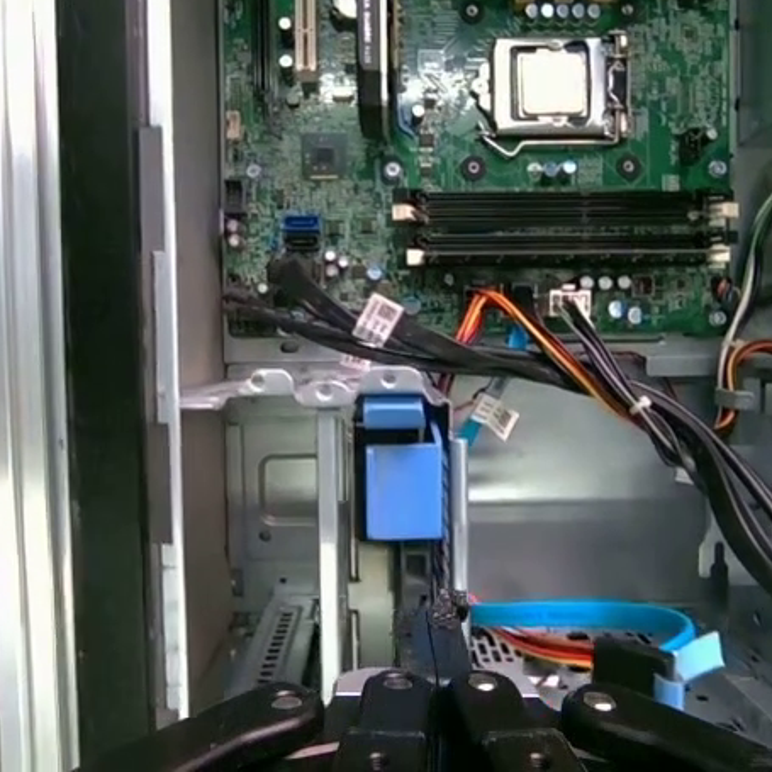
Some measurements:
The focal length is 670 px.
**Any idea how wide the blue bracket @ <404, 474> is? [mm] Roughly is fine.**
22 mm

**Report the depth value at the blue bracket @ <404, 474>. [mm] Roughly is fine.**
186 mm

